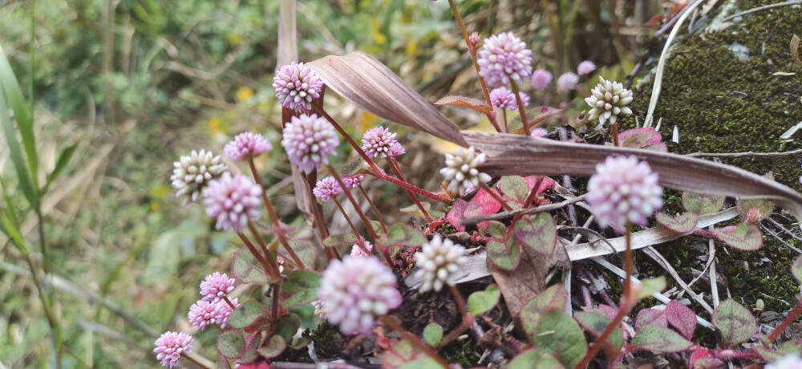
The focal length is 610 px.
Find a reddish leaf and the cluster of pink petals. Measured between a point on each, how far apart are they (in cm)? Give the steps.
Reddish leaf: pixel (464, 103), depth ≈ 13.1 cm
Cluster of pink petals: pixel (358, 293), depth ≈ 7.9 cm
Difference in the image plane ≈ 3.7 cm
Depth difference = 13.1 − 7.9 = 5.2 cm
Total distance = √(difference in the image plane² + depth difference²) = √(3.7² + 5.2²) = 6.4 cm
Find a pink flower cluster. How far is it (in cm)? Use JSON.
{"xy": [247, 146], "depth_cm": 10.6}
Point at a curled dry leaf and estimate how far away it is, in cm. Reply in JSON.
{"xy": [383, 93], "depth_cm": 12.3}
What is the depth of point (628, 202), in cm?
8.1
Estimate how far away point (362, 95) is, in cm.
12.5
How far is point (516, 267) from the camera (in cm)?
11.0
